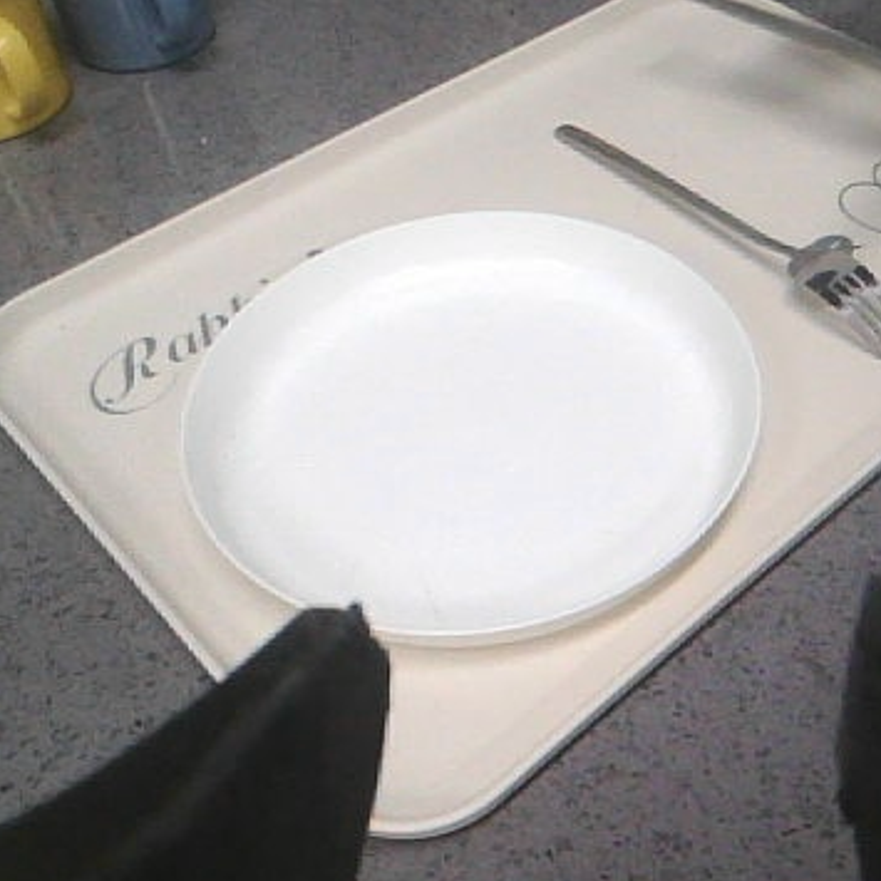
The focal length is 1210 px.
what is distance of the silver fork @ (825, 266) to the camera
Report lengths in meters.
0.439
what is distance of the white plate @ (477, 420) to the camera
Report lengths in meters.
0.404
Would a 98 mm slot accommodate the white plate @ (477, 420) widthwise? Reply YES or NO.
NO
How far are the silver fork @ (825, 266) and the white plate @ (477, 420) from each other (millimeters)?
138
